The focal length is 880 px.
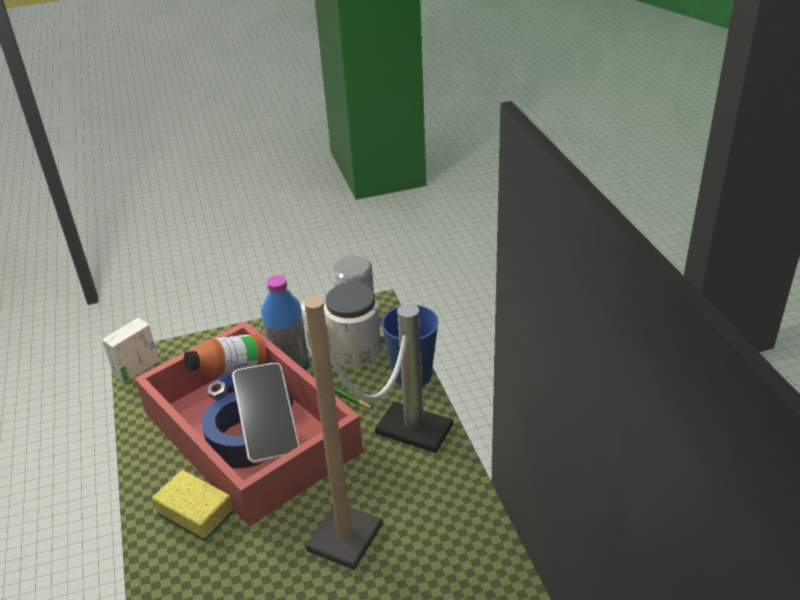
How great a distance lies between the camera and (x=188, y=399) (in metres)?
1.40

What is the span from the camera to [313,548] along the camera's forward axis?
3.764ft

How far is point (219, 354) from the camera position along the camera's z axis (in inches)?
52.25

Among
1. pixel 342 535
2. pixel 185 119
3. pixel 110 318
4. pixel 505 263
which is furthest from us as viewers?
pixel 185 119

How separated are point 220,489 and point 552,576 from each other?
81.3 centimetres

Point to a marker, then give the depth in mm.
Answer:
(350, 397), 1375 mm

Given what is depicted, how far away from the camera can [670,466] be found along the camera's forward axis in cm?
115.8

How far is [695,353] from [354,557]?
1.632 ft

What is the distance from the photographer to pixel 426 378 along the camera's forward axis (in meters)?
1.40

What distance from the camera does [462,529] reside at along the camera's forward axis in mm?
1177

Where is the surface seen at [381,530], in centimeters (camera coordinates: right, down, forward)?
(-2.5, 31.0, 118.2)

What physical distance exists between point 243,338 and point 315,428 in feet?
0.59

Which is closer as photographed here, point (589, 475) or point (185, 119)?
point (589, 475)

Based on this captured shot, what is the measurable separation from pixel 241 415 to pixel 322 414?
0.927ft

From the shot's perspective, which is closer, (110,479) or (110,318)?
(110,479)

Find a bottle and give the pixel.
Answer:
[285,321]

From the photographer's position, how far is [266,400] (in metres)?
1.28

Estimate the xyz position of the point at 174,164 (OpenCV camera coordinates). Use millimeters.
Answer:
(-899, -540, 3500)

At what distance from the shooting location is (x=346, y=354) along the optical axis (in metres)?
1.42
